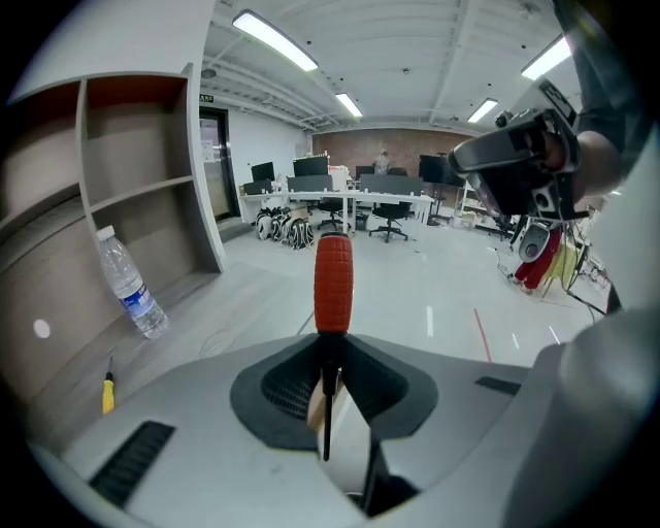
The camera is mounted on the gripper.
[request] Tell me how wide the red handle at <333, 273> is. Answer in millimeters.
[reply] 24
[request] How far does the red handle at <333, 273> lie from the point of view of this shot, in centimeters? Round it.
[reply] 10
